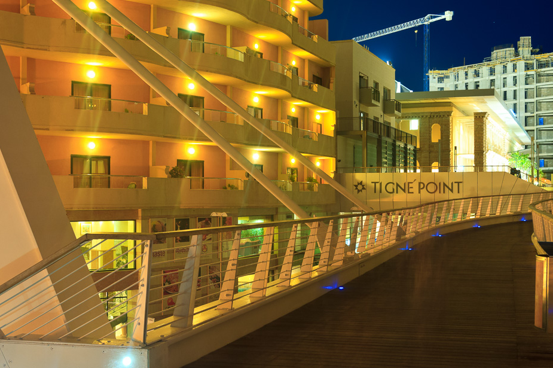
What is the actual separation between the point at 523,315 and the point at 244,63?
21.8 metres

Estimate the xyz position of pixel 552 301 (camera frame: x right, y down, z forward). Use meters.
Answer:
(2.92, 1.25, 6.45)

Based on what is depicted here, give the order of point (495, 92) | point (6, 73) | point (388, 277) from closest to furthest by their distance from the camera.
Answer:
1. point (6, 73)
2. point (388, 277)
3. point (495, 92)

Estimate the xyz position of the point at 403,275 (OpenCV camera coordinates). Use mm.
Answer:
(2401, 1723, 11633)

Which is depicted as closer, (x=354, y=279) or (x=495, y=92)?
(x=354, y=279)

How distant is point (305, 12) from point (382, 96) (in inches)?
452

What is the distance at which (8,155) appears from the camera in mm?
6756

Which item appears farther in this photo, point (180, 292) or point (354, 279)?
point (354, 279)

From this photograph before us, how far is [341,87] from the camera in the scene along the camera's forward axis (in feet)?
134

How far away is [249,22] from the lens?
2824 cm

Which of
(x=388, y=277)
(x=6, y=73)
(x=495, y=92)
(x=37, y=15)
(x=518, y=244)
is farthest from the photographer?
(x=495, y=92)

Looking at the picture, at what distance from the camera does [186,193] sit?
80.6ft

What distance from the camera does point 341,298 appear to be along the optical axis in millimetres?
9380

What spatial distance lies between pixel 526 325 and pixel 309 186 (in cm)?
2492

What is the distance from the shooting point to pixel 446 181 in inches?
1462

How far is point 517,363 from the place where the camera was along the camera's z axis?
5.46 meters

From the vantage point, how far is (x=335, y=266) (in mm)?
10805

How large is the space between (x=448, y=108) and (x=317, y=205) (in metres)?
22.1

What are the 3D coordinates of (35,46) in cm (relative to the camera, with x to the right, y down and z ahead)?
(-820, -470, 2157)

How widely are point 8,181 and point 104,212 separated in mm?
16467

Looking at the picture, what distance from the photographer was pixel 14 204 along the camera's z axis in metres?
6.66

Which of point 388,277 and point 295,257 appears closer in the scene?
point 388,277

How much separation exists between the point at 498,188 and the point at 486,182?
31.0 inches
